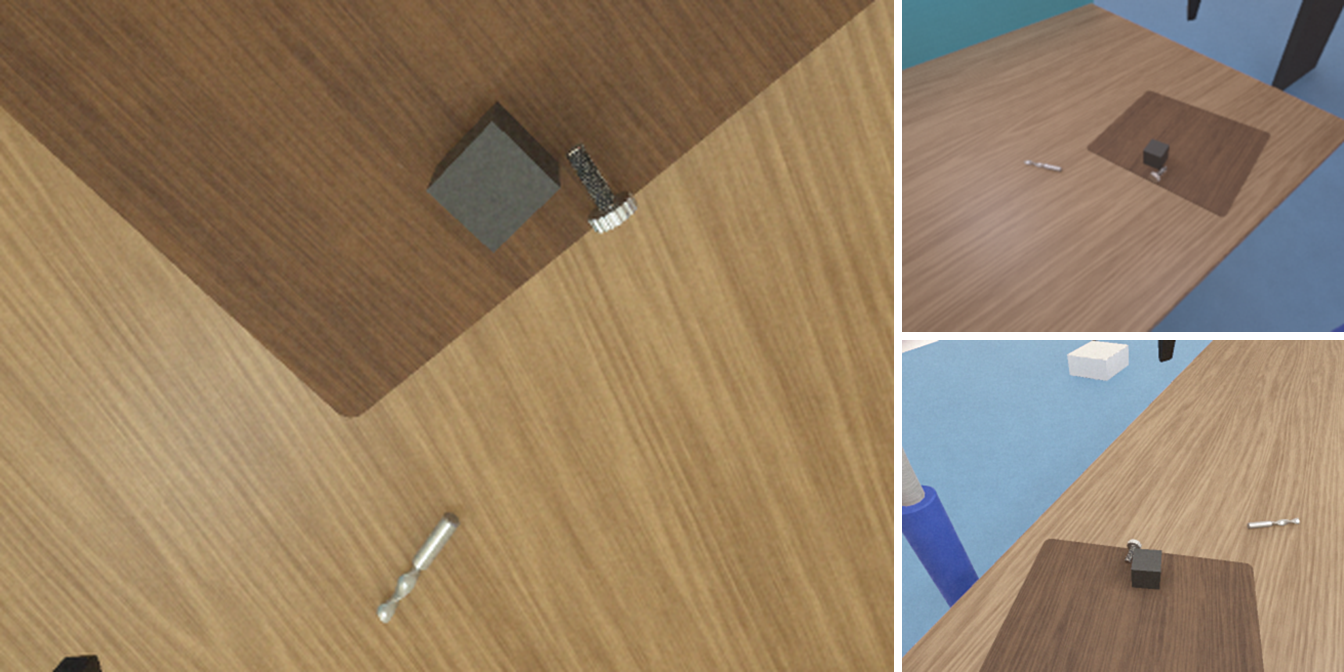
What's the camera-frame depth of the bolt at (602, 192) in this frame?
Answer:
42.0 cm
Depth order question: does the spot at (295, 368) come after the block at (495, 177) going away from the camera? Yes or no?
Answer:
Yes
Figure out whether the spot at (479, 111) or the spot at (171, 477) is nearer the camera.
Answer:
The spot at (479, 111)
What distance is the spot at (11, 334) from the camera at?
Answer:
50.7 cm
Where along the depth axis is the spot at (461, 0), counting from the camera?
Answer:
40.5 cm
